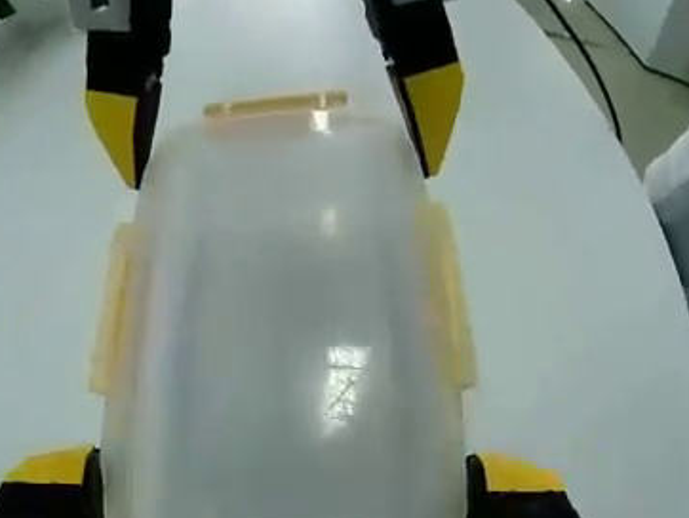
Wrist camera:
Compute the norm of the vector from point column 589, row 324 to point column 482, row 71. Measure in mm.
204
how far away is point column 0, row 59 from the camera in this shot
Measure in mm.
355
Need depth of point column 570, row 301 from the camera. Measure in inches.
7.6
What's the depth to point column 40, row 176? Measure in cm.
23.8
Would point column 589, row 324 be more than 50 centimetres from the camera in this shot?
no
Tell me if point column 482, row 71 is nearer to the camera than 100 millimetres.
no
